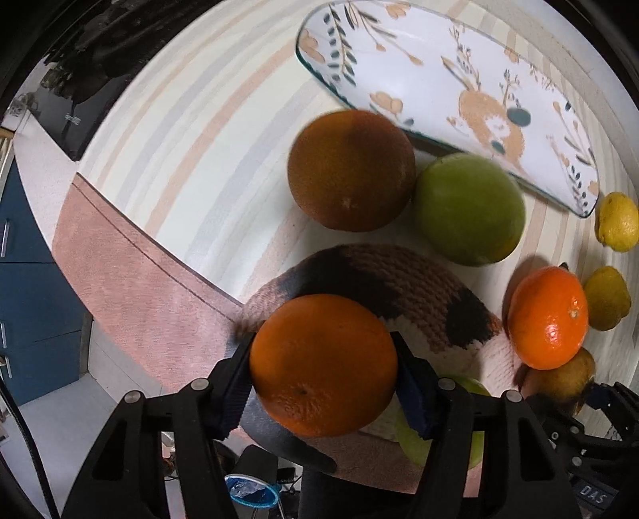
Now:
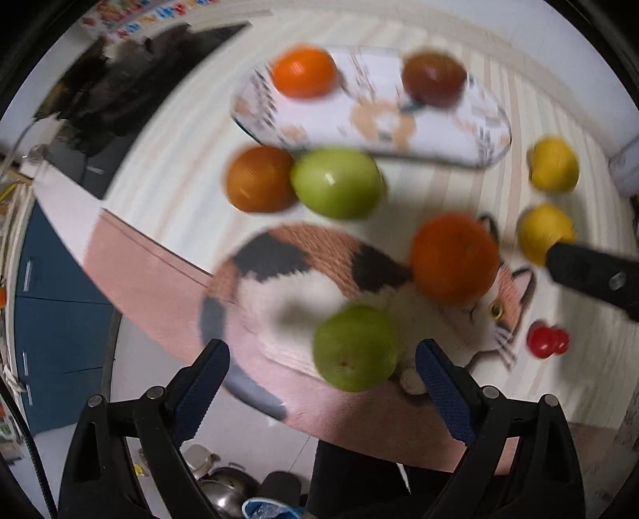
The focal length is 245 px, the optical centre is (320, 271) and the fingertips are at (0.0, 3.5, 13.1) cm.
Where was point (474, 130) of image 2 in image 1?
[567, 165]
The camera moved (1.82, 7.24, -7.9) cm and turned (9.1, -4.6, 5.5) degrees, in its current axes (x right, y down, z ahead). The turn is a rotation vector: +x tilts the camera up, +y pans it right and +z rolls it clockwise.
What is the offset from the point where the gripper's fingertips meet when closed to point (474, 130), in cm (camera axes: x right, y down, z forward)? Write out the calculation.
In image 1: (567, 165)
Lens distortion: too large to triangulate
Depth by eye ≈ 17.2 cm
Right of the camera ≈ 14.8 cm
Down from the camera ≈ -13.6 cm
Offset = (right, down, depth) - fingertips = (14.8, -13.6, 17.2) - (0.0, 3.5, 13.1) = (14.8, -17.1, 4.1) cm
Would the fingertips close on that exact spot? no
